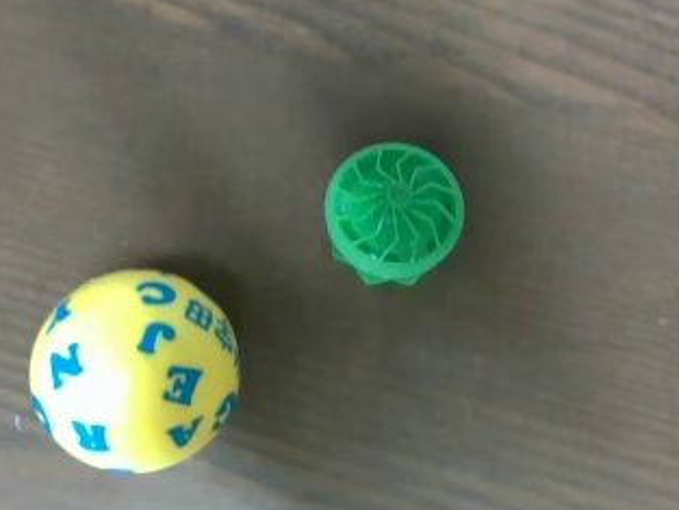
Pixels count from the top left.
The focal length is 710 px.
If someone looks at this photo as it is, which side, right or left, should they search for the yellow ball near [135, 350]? Left.
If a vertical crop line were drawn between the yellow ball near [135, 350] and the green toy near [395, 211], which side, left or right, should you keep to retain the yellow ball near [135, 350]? Left.
